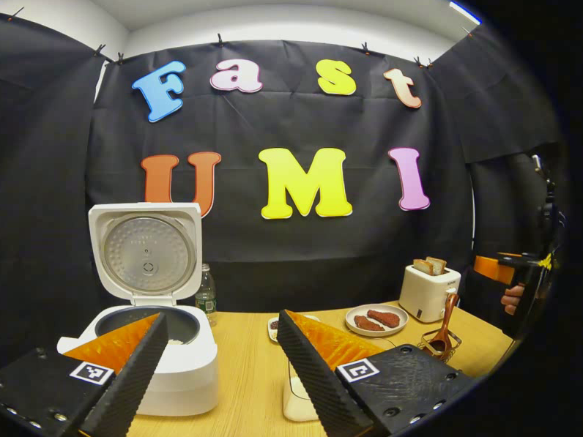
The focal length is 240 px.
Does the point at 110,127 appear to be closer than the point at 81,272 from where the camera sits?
No

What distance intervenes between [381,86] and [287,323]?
109.6 cm

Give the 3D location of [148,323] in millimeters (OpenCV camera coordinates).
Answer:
(-82, 75, 110)

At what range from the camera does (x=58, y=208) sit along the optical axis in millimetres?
503

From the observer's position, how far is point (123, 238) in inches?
13.79

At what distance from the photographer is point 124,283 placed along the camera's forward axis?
0.367 meters

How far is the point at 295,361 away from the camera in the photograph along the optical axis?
4.26 inches

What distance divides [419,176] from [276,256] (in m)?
0.662

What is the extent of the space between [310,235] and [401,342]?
0.508m

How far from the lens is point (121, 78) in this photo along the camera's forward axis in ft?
2.217

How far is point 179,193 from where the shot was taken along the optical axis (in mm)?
753

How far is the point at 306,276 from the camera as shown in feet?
2.669

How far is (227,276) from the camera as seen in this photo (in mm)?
777

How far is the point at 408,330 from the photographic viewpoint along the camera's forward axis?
0.516 m

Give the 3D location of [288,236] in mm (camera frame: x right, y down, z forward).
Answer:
(-10, 72, 811)

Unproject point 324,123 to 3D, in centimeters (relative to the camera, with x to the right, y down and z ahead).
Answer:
(14.4, -40.6, 82.9)

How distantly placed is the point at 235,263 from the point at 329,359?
2.407ft

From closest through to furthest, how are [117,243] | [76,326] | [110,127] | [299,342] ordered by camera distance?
[299,342]
[117,243]
[76,326]
[110,127]

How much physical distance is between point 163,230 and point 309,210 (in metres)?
0.537

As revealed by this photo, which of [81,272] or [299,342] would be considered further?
[81,272]

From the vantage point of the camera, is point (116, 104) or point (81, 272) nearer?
point (81, 272)

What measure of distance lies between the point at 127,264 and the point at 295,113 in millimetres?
799

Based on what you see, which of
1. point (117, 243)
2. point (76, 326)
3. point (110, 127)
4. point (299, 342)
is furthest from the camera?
point (110, 127)
